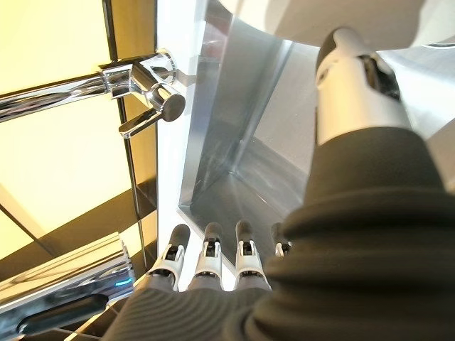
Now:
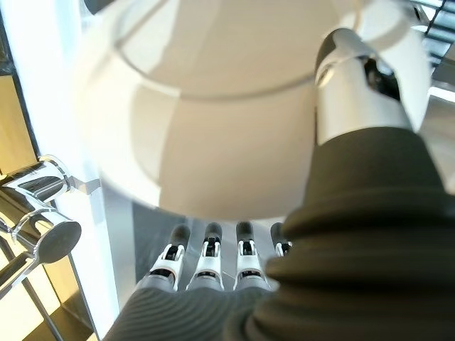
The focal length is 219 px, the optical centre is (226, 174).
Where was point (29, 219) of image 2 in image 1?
[156, 88]
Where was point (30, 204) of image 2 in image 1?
[155, 78]
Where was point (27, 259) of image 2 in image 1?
[155, 113]
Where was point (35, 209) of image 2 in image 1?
[159, 82]
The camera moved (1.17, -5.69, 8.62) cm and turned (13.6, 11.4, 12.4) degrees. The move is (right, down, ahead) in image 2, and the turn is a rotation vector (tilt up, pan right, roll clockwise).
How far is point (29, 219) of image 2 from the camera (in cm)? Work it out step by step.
Match in image 1: (156, 88)
Lens distortion: small
Corrected for the turn = (156, 88) rotated by (-13.6, -11.4, -12.4) degrees = (97, 160)
Parallax in x = 97 − 29 = 68 px
Pixels from centre = 97 − 226 = -129 px
Depth = (focal length × move right − pixels from centre × move ahead) / parallax = (219 × 1.17 − (-129) × 8.62) / 68 = (256.23 − (-1111.98)) / 68 = 1368.21 / 68 = 20.1 cm
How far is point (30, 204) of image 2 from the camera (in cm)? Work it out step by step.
Match in image 1: (155, 78)
Lens distortion: small
Corrected for the turn = (155, 78) rotated by (-13.6, -11.4, -12.4) degrees = (95, 151)
Parallax in x = 95 − 30 = 65 px
Pixels from centre = 95 − 226 = -131 px
Depth = (focal length × move right − pixels from centre × move ahead) / parallax = (219 × 1.17 − (-131) × 8.62) / 65 = (256.23 − (-1129.22)) / 65 = 1385.45 / 65 = 21.3 cm
